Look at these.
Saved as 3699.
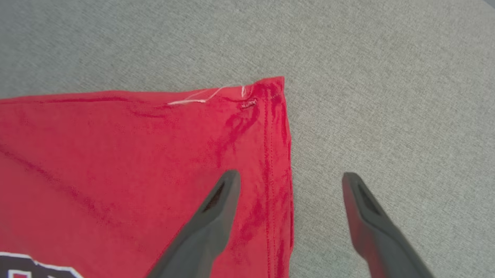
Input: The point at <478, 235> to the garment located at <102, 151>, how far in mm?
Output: 317mm
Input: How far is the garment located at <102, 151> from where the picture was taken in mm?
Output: 205mm
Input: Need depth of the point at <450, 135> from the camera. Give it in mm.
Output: 205mm
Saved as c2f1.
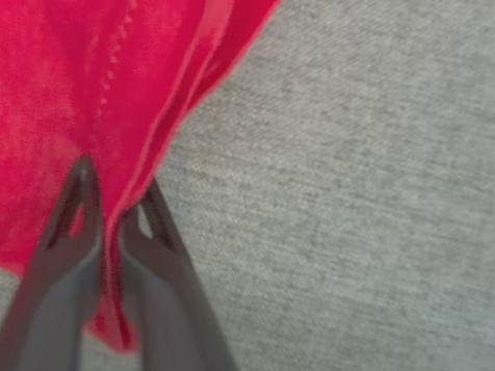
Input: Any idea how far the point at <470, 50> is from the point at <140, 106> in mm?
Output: 69mm
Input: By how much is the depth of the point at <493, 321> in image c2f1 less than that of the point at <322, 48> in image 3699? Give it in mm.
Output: 86mm
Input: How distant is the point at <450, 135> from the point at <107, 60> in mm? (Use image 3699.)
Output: 290mm
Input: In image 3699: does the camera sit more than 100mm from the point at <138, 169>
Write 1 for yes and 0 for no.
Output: 1
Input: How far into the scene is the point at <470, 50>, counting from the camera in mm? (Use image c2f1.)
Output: 118mm
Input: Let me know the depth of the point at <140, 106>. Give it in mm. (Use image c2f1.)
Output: 96mm
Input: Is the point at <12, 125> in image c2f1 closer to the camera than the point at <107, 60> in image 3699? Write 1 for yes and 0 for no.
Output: 1
